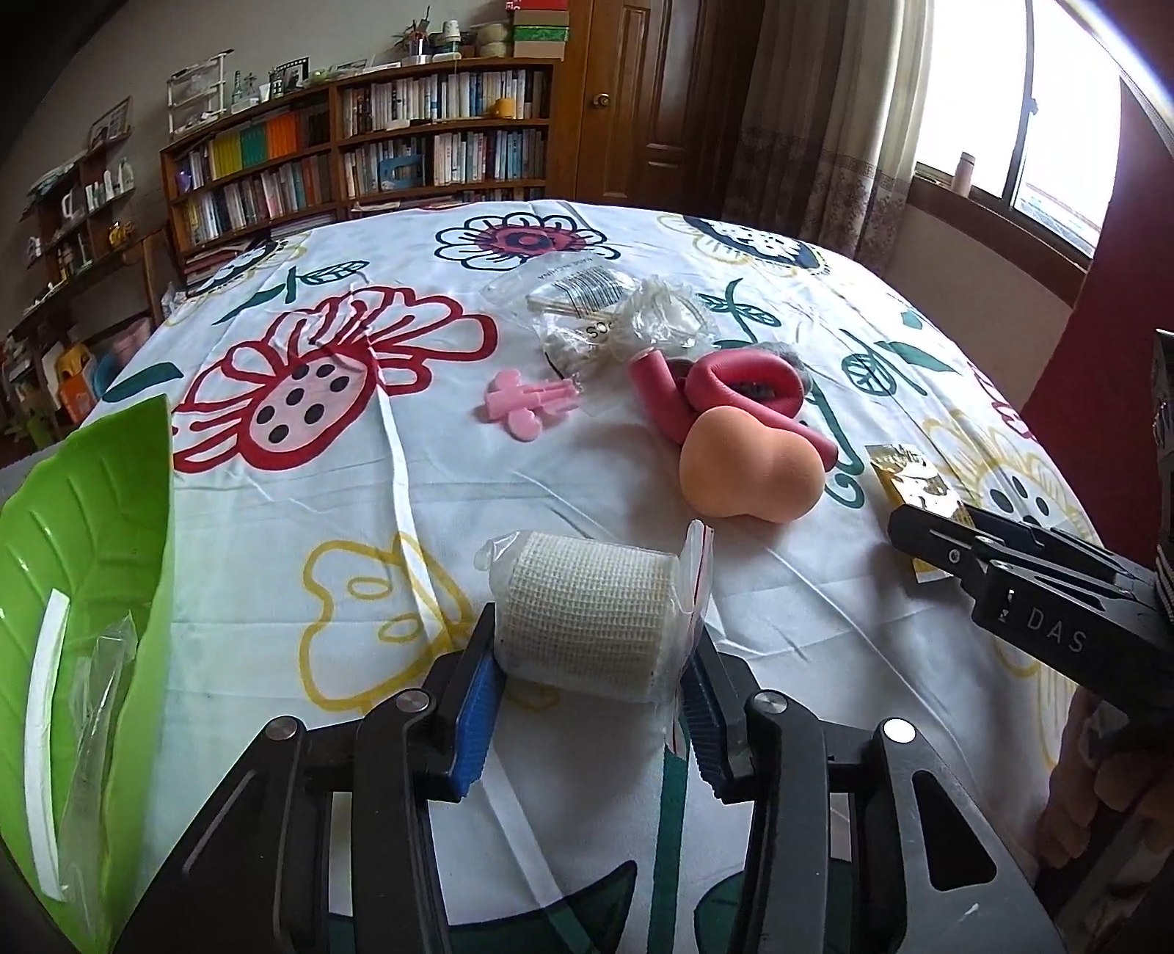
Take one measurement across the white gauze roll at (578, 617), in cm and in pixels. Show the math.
True size ≈ 4.7 cm
Endpoints: (495, 623), (703, 610)
Size in pixels = √((703 - 495)² + (623 - 610)²) = 208 px
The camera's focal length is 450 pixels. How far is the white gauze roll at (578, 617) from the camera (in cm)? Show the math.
Depth = focal length × true size / size in pixels = 450 × 4.7 / 208 = 10.2 cm
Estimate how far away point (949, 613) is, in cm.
14.0
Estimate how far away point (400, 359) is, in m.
0.204
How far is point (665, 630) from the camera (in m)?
0.094
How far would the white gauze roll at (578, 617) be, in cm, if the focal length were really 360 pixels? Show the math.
Depth = focal length × true size / size in pixels = 360 × 4.7 / 208 = 8.1 cm
